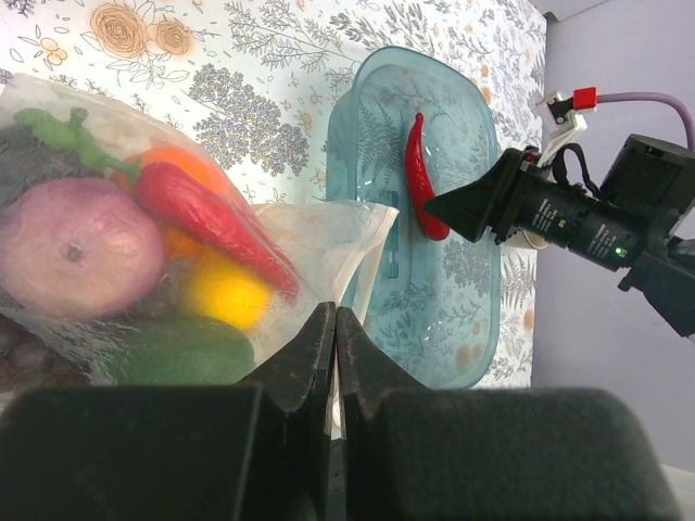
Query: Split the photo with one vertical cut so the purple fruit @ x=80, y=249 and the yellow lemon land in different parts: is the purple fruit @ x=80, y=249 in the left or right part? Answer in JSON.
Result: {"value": "left"}
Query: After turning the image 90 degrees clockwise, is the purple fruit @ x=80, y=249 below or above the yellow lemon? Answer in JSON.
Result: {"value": "above"}
